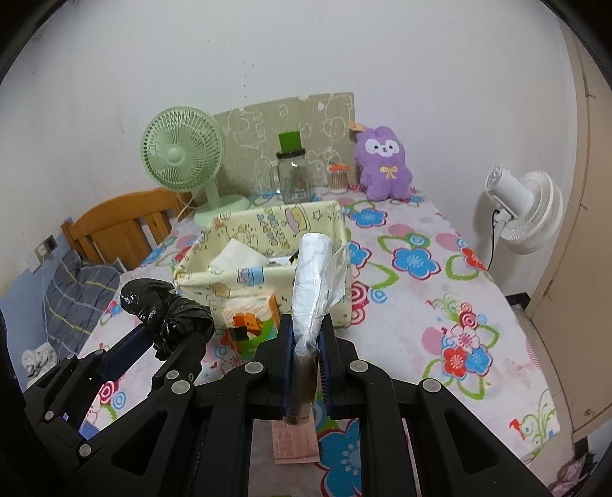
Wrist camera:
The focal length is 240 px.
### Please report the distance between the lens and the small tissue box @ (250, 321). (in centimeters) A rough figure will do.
23cm

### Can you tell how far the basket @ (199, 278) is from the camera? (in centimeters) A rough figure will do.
23cm

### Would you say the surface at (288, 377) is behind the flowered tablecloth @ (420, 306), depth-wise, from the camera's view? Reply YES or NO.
NO

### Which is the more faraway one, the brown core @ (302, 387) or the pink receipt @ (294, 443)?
the pink receipt

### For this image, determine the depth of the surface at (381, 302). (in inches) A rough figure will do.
12in

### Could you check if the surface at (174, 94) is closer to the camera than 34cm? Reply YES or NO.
NO

